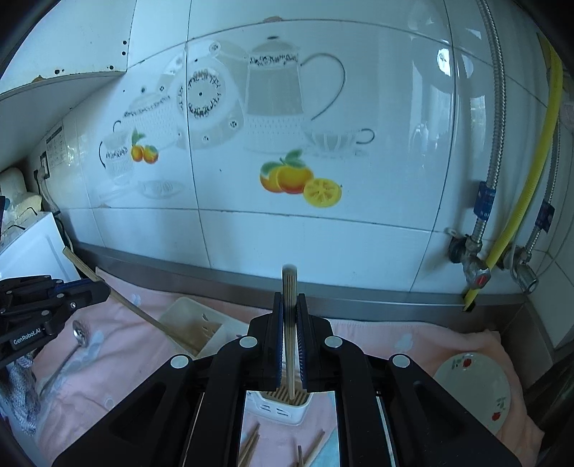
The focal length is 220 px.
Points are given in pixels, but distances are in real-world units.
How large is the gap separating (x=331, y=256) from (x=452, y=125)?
0.240 meters

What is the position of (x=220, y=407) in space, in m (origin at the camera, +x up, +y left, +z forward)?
(-0.044, 0.018, 0.046)

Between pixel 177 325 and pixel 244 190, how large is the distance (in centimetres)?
19.7

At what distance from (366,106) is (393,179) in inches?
3.54

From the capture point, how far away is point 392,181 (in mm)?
231

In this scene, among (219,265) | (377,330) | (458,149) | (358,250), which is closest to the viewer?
(458,149)

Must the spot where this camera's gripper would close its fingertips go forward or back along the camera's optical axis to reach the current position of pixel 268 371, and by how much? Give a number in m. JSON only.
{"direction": "back", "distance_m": 0.064}

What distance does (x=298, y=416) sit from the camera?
0.210 meters

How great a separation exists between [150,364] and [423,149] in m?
0.523

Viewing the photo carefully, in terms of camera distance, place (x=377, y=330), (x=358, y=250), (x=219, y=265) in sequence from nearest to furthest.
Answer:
(x=358, y=250) < (x=377, y=330) < (x=219, y=265)

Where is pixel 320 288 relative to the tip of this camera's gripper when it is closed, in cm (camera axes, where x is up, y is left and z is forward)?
(-2.9, -5.1, 19.6)

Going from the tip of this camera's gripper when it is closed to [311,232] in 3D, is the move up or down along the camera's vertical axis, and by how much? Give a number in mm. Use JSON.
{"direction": "up", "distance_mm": 52}

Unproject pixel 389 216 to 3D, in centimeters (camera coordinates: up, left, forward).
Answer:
(3.5, -12.9, 25.4)

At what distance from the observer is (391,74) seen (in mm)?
165

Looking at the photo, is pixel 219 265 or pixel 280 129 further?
pixel 219 265

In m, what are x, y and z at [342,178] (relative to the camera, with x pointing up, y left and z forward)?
(0.076, -0.065, 0.244)

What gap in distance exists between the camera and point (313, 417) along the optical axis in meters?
0.246

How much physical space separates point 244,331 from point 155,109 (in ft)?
1.058

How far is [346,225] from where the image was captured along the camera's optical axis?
0.274 metres

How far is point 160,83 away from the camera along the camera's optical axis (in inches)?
8.16

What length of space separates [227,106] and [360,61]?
0.161m

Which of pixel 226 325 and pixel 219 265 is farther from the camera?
pixel 219 265

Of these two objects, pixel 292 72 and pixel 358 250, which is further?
pixel 358 250

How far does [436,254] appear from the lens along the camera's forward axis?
264mm

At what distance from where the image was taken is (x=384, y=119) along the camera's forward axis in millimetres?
196

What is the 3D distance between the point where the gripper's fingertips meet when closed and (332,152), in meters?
0.179

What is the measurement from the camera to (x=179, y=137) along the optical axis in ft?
0.816
